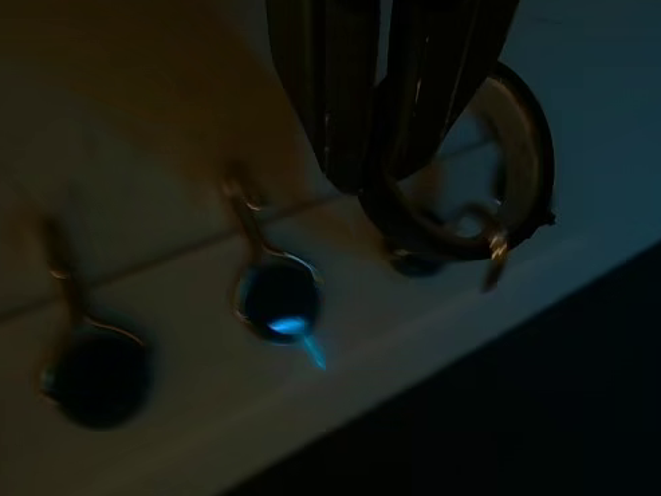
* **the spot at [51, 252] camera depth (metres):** 0.096
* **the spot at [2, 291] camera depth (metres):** 0.093
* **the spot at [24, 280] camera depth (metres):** 0.095
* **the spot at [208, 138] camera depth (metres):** 0.109
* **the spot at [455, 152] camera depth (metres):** 0.132
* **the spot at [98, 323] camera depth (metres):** 0.100
